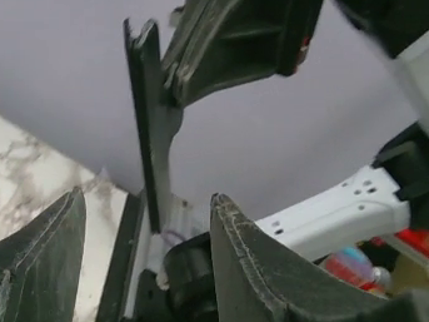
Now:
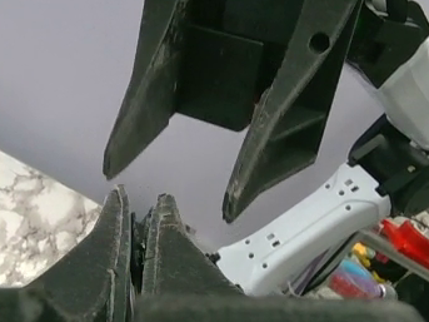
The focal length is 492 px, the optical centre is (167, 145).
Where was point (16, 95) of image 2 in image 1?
[15, 58]
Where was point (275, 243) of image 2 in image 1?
[279, 231]
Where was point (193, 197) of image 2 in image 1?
[192, 172]
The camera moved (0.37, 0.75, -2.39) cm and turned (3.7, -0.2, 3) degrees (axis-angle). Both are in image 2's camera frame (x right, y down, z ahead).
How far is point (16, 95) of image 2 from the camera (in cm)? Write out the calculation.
Match in image 1: (15, 58)
Lens distortion: small
Corrected for the turn = (15, 58) rotated by (-3.7, 0.2, -3) degrees = (15, 98)
Disparity in y = 98 - 95 = 3 px, too small to triangulate
Depth by eye ~ 78.4 cm
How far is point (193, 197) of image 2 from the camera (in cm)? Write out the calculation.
Match in image 1: (192, 172)
Lens distortion: small
Corrected for the turn = (192, 172) rotated by (-3.7, 0.2, -3) degrees = (196, 203)
Disparity in y = 203 - 197 = 6 px, too small to triangulate
Depth by eye ~ 85.0 cm
